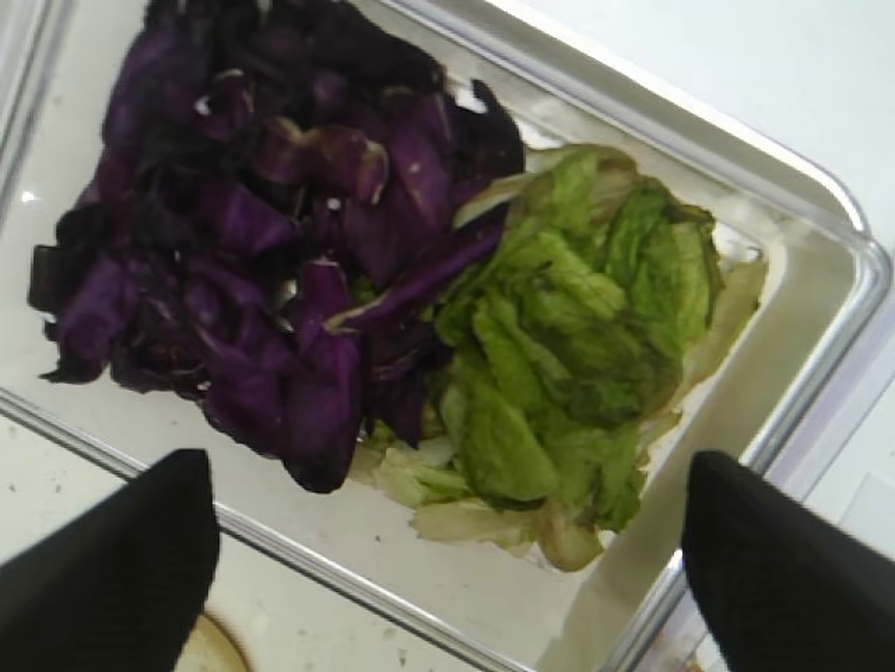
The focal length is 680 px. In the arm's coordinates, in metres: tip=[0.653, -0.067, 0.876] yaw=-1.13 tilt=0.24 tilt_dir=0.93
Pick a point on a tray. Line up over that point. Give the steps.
Tray: at (505, 612)
Going straight down, the gripper lands at: (471, 414)
Offset right in the picture ~ 0.009 m
Offset up in the picture ~ -0.082 m
Picture right, in the arm's axes = (cos(yaw), sin(yaw)) = (cos(-1.13), sin(-1.13)) = (0.427, -0.904)
Picture up, in the arm's axes = (-sin(yaw), cos(yaw)) = (0.904, 0.427)
Move = offset right * picture right + offset up * picture up = 0.009 * (0.427, -0.904) + (-0.082) * (0.904, 0.427) = (-0.070, -0.043) m
Goal = tip + move = (0.653, -0.067) + (-0.070, -0.043) = (0.583, -0.110) m
Distance to move = sqrt((-0.070)**2 + (-0.043)**2) = 0.082 m
Lined up already (within 0.02 m)? 0.082 >= 0.02, so no
